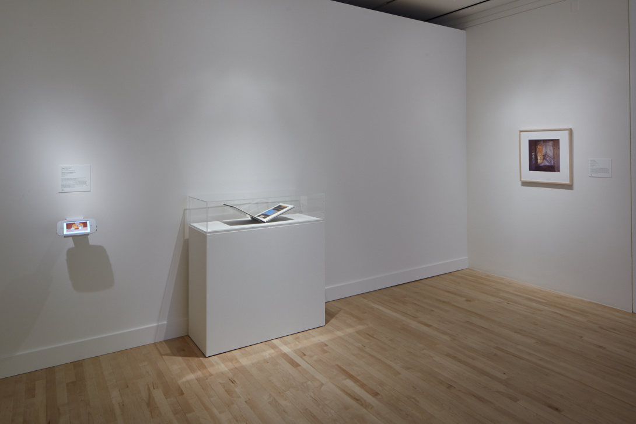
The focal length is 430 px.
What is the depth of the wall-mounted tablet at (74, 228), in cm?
304.3
